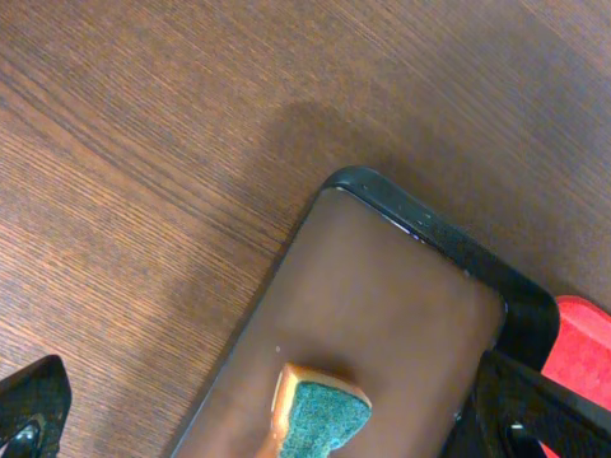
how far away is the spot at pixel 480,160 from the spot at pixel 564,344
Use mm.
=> ~158 millimetres
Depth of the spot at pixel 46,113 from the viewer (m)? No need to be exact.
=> Close to 0.22 metres.
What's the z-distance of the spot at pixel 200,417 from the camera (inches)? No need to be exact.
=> It's about 10 inches away.
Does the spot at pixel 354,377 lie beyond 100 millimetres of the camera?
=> yep
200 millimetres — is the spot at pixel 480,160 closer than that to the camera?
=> nope
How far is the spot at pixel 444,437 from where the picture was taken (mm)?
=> Around 297 millimetres.
